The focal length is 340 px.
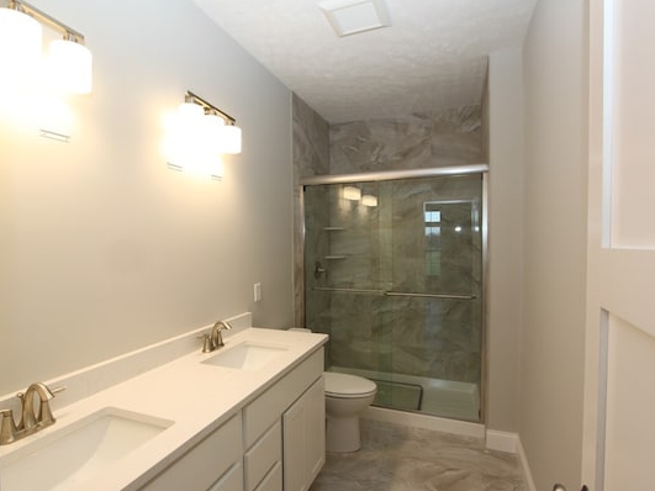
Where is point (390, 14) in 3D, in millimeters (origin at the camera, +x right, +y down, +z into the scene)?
(325, -1207, 1831)

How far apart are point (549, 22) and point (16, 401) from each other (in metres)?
2.41

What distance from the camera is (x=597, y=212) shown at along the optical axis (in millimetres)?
646

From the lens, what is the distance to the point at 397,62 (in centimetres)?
234

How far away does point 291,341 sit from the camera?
185 centimetres

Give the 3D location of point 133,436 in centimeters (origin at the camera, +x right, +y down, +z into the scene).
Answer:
(-61, 60, 105)

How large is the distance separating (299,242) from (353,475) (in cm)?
167

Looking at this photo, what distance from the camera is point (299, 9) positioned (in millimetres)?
1764

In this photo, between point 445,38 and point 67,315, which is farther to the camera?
point 445,38

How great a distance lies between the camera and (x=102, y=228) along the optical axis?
1.24 m

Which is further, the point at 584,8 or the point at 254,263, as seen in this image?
the point at 254,263

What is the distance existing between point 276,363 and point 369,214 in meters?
1.79

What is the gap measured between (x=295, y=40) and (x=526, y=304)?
209cm

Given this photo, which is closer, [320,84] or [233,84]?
[233,84]

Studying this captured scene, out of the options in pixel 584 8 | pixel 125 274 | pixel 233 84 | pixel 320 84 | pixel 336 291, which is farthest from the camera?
pixel 336 291

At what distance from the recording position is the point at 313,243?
3037 millimetres

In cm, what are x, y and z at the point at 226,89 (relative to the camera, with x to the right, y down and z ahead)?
(-58, -89, 195)

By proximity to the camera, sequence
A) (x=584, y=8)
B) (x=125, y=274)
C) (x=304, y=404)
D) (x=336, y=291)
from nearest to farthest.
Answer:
(x=584, y=8)
(x=125, y=274)
(x=304, y=404)
(x=336, y=291)

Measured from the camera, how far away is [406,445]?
7.91 ft

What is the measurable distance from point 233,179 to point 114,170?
0.78 metres

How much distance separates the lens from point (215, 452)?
3.43 ft

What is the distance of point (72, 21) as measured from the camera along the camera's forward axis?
1137mm

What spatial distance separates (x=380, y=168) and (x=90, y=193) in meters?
2.75
